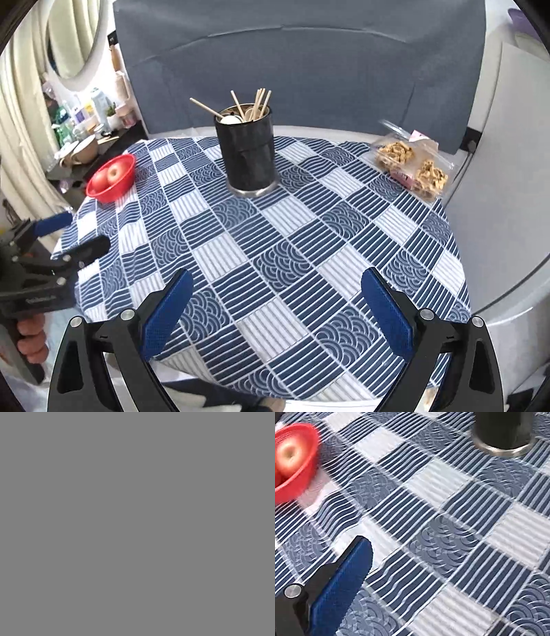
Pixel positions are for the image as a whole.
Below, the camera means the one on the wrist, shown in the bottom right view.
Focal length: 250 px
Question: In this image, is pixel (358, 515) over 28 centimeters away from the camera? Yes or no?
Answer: Yes.

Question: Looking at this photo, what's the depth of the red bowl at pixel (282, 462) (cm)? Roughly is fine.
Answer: About 38 centimeters.

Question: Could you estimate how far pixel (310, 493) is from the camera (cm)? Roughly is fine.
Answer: Roughly 42 centimeters.

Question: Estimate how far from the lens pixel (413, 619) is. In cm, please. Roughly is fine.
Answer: It's 28 centimeters away.

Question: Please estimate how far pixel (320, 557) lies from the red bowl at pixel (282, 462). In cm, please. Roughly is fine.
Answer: Roughly 17 centimeters.

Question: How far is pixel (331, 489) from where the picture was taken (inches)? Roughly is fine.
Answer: 16 inches or so.

